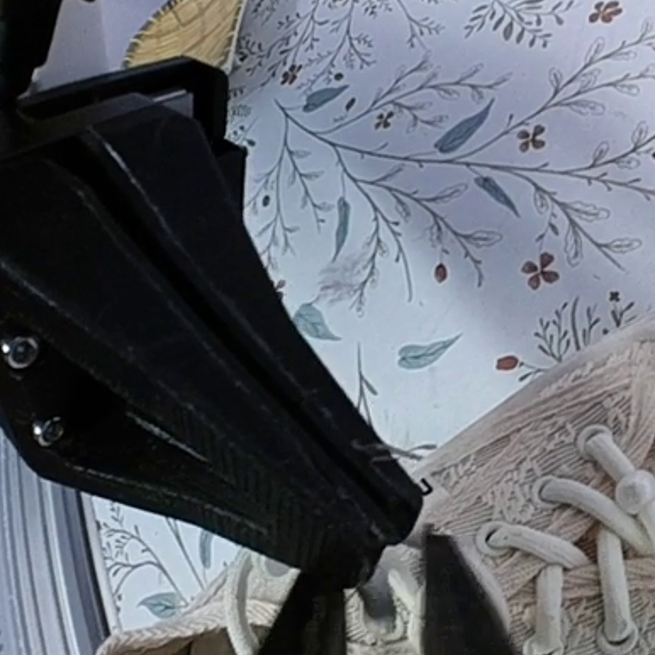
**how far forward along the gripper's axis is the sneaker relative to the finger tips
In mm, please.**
Approx. 12 mm.

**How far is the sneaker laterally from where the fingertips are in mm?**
It comes to 48 mm right.

